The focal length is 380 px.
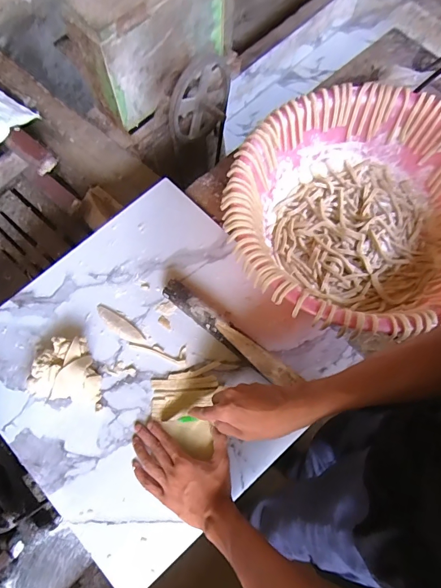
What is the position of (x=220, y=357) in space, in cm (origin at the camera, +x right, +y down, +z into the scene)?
(0.0, 10.7, 59.7)

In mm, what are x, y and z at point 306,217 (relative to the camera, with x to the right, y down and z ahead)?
(152, -127, 702)

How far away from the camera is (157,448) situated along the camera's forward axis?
0.521m

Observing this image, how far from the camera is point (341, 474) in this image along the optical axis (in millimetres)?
589

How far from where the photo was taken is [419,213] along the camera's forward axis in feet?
2.294

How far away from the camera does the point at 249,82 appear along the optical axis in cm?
190.8

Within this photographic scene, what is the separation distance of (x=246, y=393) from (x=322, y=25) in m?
2.139

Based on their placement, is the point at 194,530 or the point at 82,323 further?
the point at 82,323

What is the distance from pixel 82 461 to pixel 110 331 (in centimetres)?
20.9

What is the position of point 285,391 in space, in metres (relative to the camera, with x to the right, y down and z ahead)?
(0.078, 0.120, 0.441)

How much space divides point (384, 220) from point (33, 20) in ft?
4.744

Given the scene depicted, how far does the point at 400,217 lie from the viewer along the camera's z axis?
0.691 m

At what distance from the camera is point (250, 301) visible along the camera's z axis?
2.088 ft

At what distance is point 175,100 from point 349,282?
24.92 inches

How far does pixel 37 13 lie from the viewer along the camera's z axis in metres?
1.456

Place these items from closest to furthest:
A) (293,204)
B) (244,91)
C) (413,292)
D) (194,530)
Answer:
(194,530)
(413,292)
(293,204)
(244,91)

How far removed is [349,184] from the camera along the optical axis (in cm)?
71.9

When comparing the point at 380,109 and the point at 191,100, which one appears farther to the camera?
the point at 191,100

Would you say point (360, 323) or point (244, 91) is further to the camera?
point (244, 91)

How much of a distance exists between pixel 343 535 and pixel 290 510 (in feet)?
0.587

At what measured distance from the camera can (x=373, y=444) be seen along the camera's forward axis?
0.546m

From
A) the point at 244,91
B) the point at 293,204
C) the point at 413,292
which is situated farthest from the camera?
the point at 244,91

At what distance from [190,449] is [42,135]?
3.806 ft
